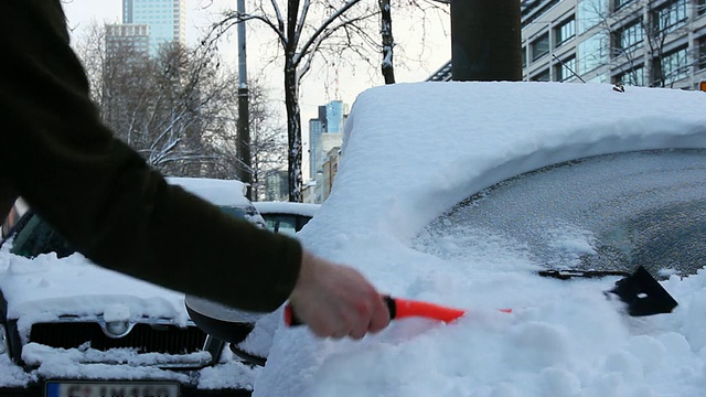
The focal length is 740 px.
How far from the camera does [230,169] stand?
104ft

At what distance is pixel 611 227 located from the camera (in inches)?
70.6

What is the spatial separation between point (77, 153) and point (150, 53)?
111 ft

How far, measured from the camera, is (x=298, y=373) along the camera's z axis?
1.29 metres

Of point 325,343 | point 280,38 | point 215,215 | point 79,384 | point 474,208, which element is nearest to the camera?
point 215,215

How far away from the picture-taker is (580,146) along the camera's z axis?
206 cm

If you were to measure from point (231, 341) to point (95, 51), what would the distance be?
97.6 ft

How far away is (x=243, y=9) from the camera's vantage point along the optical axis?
55.4 ft

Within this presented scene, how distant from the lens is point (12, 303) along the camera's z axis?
4.05 metres

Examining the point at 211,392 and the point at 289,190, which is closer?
the point at 211,392

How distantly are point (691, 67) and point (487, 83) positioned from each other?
39.6 meters

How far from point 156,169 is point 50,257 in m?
4.23

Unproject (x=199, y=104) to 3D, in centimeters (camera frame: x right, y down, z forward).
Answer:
(-576, -353, 2770)

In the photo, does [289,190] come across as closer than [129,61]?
Yes

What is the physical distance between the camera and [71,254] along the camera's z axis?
16.7 ft

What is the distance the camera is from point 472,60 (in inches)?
216

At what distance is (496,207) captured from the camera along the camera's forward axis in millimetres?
1885

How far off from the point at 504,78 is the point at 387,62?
307 inches

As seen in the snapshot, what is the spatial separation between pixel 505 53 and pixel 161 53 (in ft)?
91.4

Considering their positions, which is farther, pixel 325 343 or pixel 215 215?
pixel 325 343

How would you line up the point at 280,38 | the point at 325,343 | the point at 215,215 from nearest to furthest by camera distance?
the point at 215,215
the point at 325,343
the point at 280,38

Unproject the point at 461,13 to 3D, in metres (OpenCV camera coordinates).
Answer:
(0.79, -1.34, 5.38)

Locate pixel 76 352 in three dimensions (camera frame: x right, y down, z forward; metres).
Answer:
(-1.48, 0.82, 3.95)
